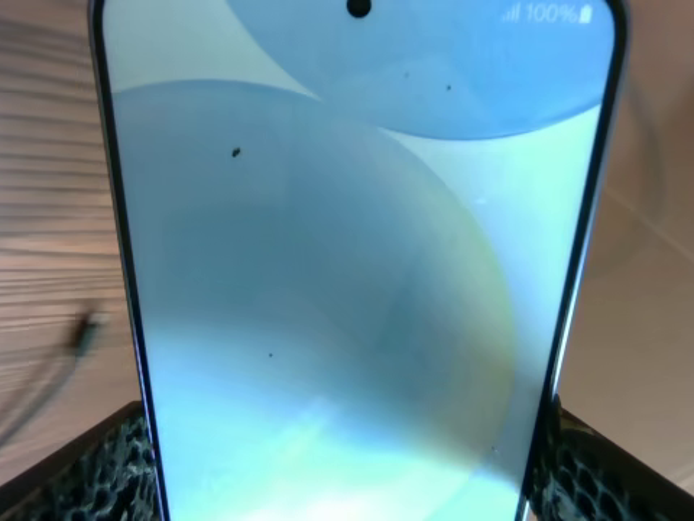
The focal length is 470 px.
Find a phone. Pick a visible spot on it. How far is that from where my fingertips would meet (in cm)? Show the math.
Where the fingertips would meet: at (349, 427), depth ≈ 9.5 cm
Phone: at (357, 139), depth ≈ 6.9 cm
Forward = object depth - fingertip depth = 6.9 - 9.5 = -2.6 cm
Right of the fingertips ≈ 0.2 cm
Down from the fingertips ≈ -5.2 cm
Total distance = √(forward² + right² + down²) = √((-2.6)² + 0.2² + (-5.2)²) = 5.8 cm
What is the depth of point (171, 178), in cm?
7.0
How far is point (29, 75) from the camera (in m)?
0.14
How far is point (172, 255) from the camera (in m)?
0.07
